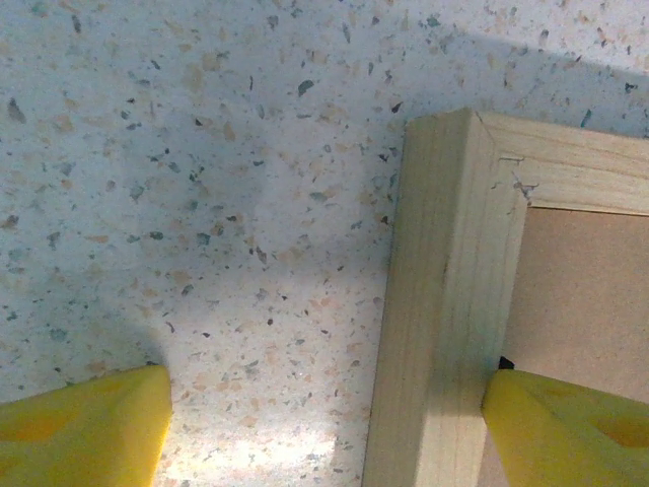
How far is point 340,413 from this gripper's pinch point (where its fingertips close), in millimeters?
22

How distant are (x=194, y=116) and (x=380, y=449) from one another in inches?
3.78

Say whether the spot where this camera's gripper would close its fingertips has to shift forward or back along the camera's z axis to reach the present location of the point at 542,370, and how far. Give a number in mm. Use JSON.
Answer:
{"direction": "forward", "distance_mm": 35}

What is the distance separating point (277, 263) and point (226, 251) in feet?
0.04

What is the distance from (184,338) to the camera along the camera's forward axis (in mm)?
93

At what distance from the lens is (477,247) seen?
84 millimetres

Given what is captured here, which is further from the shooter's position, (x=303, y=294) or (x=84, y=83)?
(x=303, y=294)

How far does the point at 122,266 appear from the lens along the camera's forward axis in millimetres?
86

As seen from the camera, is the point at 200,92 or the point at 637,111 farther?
the point at 637,111

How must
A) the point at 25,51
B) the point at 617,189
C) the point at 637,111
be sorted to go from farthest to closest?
the point at 637,111 → the point at 617,189 → the point at 25,51

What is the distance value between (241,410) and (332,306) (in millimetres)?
35

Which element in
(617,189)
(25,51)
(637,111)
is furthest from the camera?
(637,111)

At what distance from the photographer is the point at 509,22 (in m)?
0.10

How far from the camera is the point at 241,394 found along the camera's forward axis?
100 mm

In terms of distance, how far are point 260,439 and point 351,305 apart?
1.69 inches

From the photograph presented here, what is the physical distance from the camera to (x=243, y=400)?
0.330 ft

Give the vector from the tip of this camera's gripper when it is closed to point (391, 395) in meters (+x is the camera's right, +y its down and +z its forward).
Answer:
(0.016, 0.005, 0.008)

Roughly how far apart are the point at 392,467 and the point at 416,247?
0.06 m

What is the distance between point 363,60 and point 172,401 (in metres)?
0.09

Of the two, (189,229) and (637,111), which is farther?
(637,111)

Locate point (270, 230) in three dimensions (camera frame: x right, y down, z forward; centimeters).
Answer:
(-1.3, -0.3, 9.4)

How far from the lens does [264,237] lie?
94 mm

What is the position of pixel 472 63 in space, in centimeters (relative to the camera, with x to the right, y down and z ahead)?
(3.8, -4.7, 10.2)

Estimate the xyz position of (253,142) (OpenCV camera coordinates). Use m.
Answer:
(-0.016, -0.023, 0.089)

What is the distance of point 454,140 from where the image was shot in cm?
8.1

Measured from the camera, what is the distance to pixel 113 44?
78 mm

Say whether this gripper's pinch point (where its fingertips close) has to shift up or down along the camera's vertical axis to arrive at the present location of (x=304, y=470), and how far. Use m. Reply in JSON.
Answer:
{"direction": "down", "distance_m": 0.029}
